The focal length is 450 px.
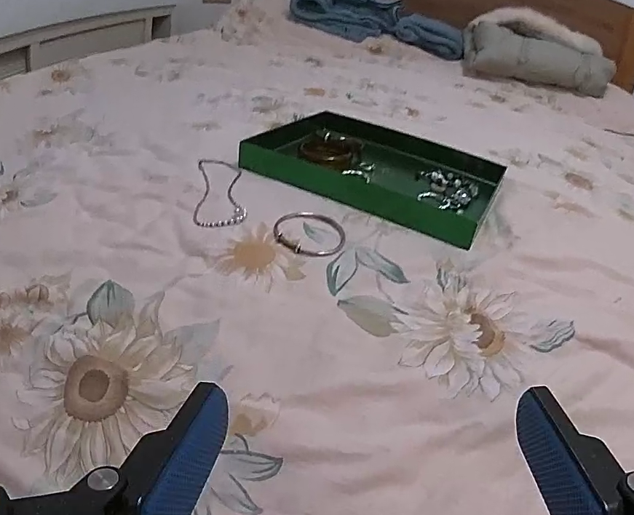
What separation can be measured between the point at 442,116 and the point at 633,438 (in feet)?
2.494

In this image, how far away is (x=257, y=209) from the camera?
465 mm

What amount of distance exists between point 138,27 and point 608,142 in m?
2.081

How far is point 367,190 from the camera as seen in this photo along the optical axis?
47.6cm

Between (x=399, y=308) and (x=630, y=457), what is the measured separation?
0.711 ft

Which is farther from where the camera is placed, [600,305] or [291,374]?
[600,305]

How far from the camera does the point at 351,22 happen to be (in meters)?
1.516

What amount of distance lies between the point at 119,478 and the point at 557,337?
355mm

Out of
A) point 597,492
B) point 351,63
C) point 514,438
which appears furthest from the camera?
point 351,63

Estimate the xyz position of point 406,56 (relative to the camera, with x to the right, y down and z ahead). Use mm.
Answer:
(309, -736, 1499)

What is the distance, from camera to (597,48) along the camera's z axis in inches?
52.03

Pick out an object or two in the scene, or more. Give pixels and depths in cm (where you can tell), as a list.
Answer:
- bangle (310,235)
- floral bedspread (436,428): 26.1 cm
- green tray (363,198): 48.1 cm

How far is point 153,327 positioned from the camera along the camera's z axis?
31.2 centimetres

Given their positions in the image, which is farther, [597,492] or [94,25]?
[94,25]

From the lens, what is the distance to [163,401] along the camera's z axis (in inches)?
10.18

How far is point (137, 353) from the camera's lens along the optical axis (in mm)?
290

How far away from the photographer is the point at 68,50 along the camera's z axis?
152.9 centimetres

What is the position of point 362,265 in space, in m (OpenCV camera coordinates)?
(0.040, 0.007, 0.400)
